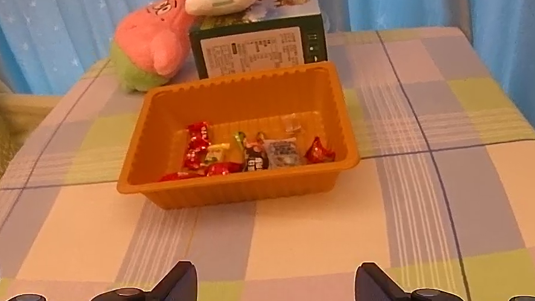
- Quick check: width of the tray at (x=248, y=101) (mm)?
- 268 mm
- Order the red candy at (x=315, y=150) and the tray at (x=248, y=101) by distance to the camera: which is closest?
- the red candy
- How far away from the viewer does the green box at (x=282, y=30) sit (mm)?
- 642 mm
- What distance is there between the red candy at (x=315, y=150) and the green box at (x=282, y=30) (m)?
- 0.208 m
